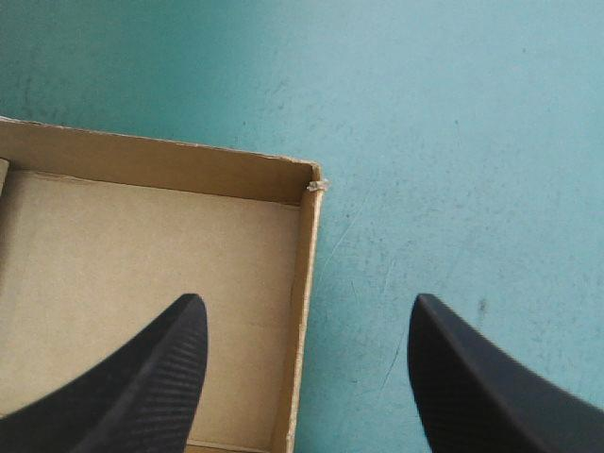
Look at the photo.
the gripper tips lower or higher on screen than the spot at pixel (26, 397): Higher.
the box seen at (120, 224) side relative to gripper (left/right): Left.
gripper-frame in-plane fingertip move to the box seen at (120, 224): Left: 0.140 meters, down: 0.067 meters.
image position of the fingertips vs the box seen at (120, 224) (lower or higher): Lower.
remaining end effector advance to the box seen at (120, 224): 0.225 meters.
